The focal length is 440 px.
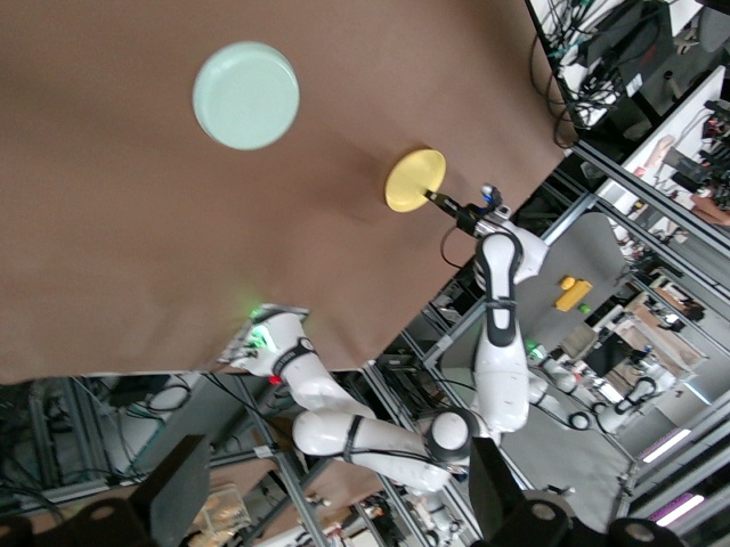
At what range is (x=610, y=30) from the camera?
1.146 meters

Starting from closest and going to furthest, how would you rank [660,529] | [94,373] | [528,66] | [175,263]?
[660,529], [175,263], [94,373], [528,66]

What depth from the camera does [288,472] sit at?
165.1 cm

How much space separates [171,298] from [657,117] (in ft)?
7.115

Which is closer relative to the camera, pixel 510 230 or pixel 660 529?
pixel 660 529

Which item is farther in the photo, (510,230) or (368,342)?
(368,342)

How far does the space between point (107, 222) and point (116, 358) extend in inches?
14.85

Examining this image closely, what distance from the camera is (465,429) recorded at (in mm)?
858

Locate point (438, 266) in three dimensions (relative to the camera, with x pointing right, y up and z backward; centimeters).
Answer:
(24.8, 4.4, -157.3)

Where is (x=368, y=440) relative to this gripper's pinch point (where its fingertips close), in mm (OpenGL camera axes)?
(11, -271, -744)

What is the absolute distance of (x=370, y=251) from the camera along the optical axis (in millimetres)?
1262

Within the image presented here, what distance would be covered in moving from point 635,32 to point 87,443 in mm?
1966

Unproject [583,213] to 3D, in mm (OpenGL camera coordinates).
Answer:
(997, 302, -2043)

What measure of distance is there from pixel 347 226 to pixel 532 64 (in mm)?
614

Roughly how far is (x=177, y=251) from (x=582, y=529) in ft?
2.912

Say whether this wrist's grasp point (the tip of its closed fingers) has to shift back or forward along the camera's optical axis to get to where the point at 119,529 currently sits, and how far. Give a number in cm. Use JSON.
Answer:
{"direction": "back", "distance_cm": 6.6}

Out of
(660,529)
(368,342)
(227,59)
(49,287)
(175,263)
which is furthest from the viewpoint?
(368,342)

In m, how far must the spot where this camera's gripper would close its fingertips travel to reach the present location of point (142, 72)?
0.657

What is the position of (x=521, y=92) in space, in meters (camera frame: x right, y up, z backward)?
(0.402, 0.488, -1.153)

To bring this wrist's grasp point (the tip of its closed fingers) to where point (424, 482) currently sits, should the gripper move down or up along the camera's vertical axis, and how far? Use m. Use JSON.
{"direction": "down", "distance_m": 0.341}

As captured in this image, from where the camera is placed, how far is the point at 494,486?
11.8 centimetres

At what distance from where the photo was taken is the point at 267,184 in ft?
2.905

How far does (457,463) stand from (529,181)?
1036mm

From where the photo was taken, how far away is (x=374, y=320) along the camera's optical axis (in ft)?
5.172

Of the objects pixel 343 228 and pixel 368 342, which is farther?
pixel 368 342

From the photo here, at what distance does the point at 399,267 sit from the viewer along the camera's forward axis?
1422mm

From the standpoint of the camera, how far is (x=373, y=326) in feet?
5.270
